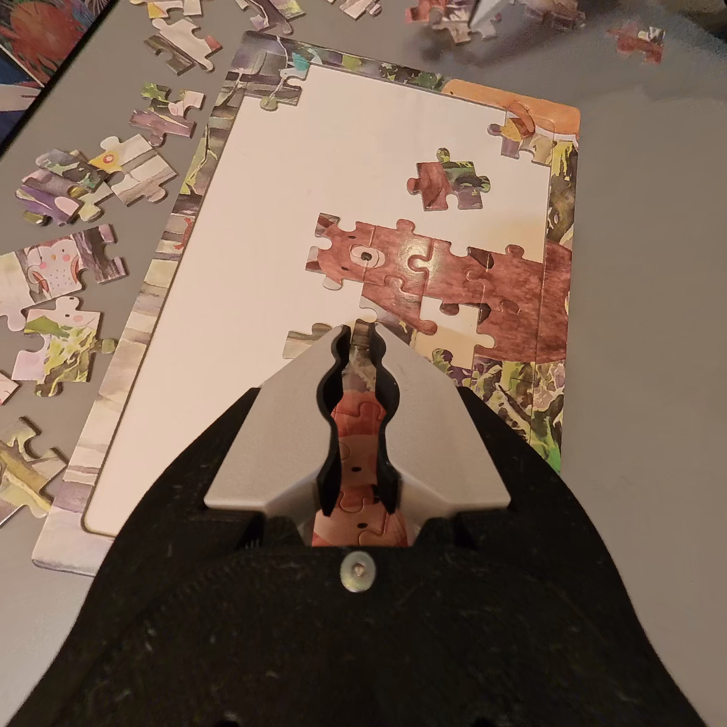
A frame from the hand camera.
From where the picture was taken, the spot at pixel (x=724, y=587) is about 13.9 centimeters away.
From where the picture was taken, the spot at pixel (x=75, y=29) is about 17.3 centimeters away.
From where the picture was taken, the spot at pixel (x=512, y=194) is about 17.8 centimeters away.
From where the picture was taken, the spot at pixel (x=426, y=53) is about 19.7 centimeters away.
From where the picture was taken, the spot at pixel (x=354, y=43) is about 19.5 centimeters away.
